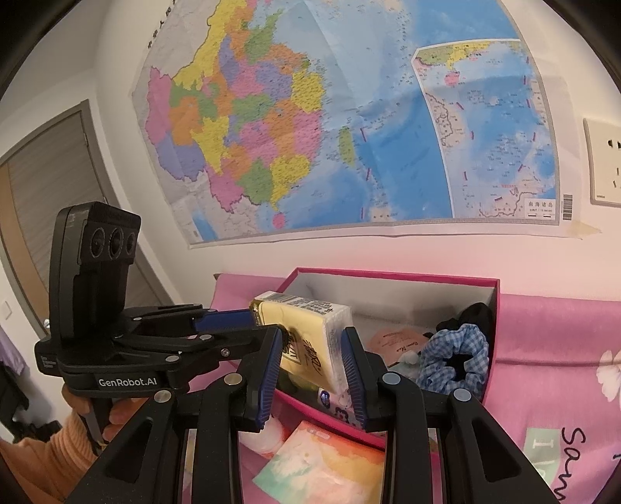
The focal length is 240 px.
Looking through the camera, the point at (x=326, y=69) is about 7.8 inches away.
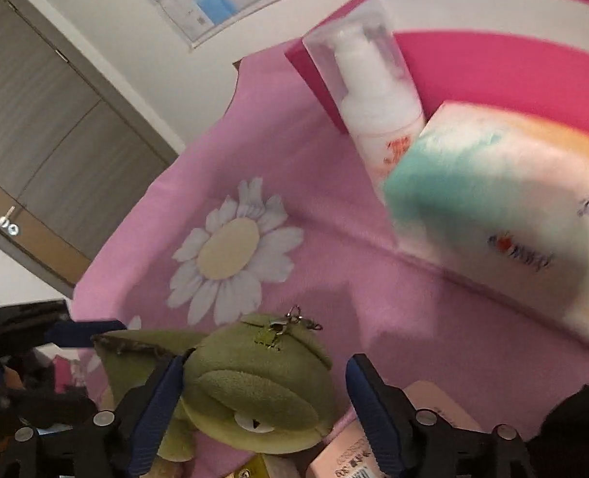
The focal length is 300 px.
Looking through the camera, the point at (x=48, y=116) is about 35.3 inches away.
